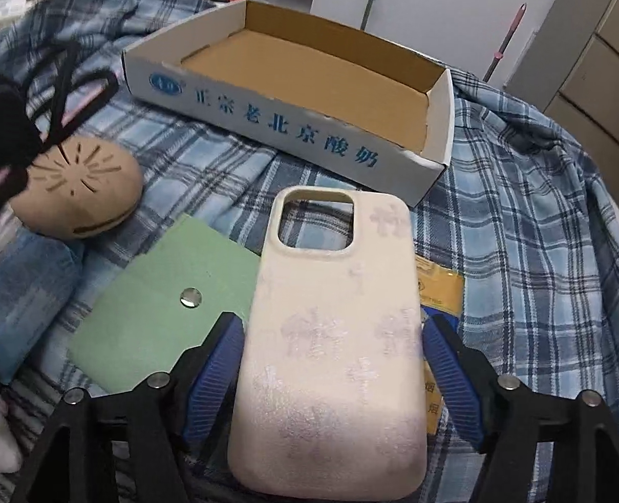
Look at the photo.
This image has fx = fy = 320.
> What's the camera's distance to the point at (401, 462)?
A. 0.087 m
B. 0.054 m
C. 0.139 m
A. 0.087 m
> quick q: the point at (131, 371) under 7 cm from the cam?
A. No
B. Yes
A. No
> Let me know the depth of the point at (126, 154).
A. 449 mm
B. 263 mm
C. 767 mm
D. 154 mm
D. 154 mm
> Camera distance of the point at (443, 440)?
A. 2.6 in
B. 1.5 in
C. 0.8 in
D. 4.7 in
D. 4.7 in
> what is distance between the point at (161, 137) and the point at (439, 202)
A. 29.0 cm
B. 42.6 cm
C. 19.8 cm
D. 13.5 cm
C. 19.8 cm
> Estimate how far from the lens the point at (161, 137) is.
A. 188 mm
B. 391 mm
A. 188 mm
